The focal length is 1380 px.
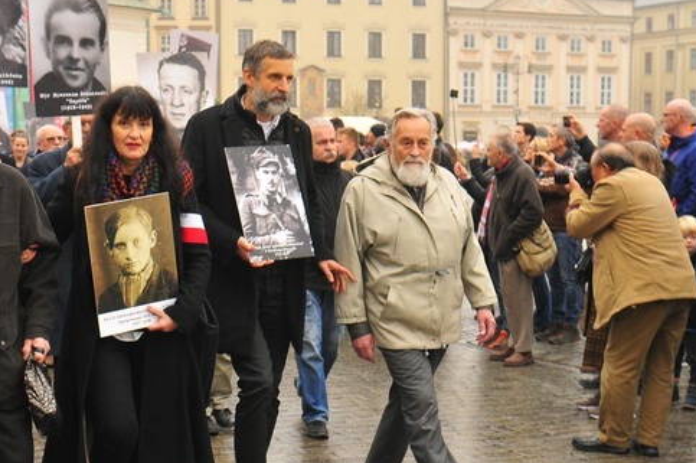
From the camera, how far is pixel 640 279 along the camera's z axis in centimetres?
819

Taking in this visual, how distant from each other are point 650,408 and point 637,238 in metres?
1.04

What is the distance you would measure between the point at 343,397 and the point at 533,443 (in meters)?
2.08

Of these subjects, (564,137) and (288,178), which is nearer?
(288,178)

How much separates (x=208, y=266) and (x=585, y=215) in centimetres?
314

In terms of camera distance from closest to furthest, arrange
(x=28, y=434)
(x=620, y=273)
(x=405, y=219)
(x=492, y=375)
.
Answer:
(x=28, y=434), (x=405, y=219), (x=620, y=273), (x=492, y=375)

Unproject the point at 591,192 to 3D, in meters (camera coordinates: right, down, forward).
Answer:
(1.54, -0.25, 8.77)

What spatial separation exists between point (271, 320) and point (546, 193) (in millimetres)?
6901

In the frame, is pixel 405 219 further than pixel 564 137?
No

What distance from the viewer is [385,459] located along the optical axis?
7098 millimetres

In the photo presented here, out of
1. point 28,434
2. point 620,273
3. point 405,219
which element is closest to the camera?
point 28,434

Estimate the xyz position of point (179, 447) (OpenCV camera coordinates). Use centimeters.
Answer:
(-72, 92, 586)

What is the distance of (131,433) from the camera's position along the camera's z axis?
5.73 metres

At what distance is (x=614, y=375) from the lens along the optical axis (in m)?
8.40

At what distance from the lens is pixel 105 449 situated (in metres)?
5.75

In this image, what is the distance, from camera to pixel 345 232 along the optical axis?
6.76m

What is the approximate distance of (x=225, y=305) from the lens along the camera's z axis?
643 centimetres

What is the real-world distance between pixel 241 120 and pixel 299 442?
2.84 meters

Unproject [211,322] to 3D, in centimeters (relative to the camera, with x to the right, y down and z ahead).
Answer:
(-61, 40, 611)

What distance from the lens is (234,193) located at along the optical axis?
6448mm

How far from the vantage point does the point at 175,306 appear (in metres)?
5.85

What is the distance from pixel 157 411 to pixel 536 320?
8.43 metres
